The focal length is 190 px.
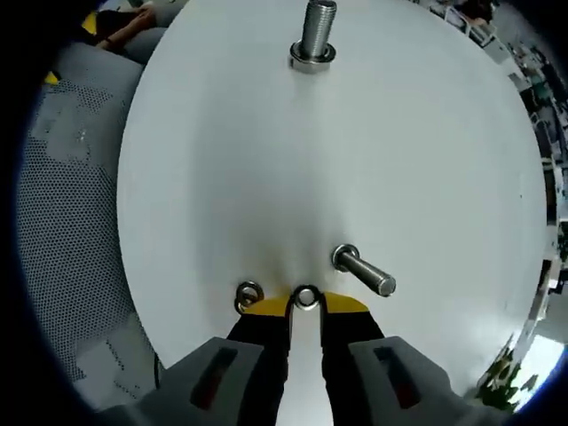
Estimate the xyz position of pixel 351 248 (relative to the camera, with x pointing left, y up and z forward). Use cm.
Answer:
(-3.8, -2.5, 12.5)

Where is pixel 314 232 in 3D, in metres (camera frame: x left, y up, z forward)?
(-0.012, -0.013, 0.125)

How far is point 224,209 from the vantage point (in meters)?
0.12

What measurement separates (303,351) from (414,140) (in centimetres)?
20.5

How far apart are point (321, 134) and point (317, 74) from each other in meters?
0.06

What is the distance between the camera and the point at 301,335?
124 mm

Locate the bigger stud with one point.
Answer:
(314, 35)

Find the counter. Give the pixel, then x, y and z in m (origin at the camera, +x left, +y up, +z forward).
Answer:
[417,151], at (-0.105, 0.053, 0.134)

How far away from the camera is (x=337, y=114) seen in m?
0.13

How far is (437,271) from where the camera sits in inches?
5.36

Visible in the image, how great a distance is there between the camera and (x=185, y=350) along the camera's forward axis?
11.4cm

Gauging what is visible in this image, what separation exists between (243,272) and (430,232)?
15.7 centimetres

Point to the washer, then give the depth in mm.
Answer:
(306,297), 124 mm

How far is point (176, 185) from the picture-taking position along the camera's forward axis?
11.7 cm

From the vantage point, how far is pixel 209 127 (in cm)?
11.9

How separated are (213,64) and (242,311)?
0.21 metres

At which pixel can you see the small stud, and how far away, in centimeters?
[364, 271], 8.8 centimeters

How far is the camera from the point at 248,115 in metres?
0.12
